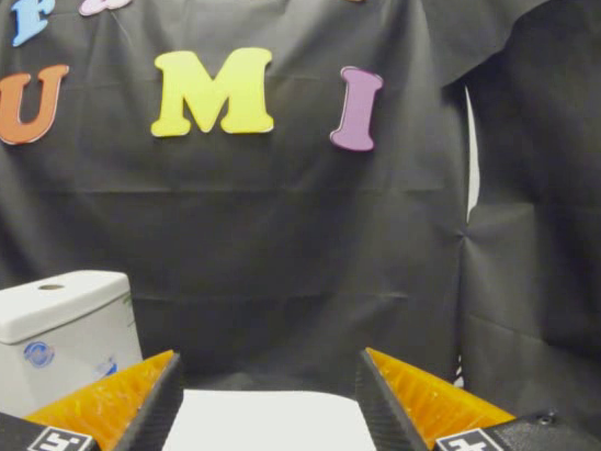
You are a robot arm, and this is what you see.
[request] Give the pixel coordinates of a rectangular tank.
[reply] 48,335
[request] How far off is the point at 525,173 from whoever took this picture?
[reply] roughly 71.3 cm
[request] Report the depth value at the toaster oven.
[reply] I don't see the toaster oven anywhere in the frame.
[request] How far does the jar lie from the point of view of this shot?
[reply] The camera can't see the jar from here.
